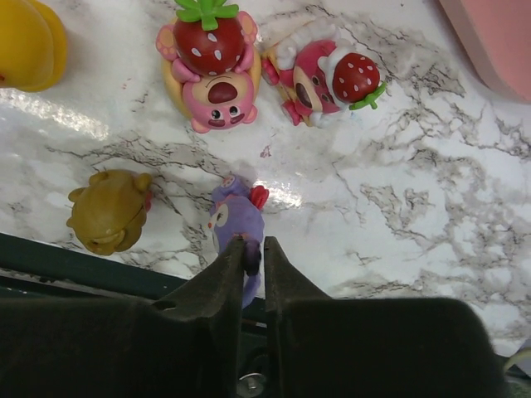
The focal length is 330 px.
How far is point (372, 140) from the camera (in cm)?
23.2
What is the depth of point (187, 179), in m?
0.209
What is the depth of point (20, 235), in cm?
19.6
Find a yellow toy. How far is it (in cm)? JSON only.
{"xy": [111, 207], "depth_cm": 15.6}
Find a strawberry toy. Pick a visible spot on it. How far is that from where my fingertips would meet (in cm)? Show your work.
Where the fingertips would meet: at (254, 243), depth ≈ 14.9 cm
Strawberry toy: at (209, 35), depth ≈ 13.2 cm
Ahead = object depth - fingertip depth = 13.2 - 14.9 = -1.7 cm
Right of the fingertips ≈ -1.8 cm
Down from the fingertips ≈ -8.7 cm
Straight-line distance = sqrt(ahead^2 + right^2 + down^2) = sqrt((-1.7)^2 + (-1.8)^2 + (-8.7)^2) = 9.0 cm
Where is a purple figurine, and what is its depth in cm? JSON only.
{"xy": [238, 203], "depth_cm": 17.1}
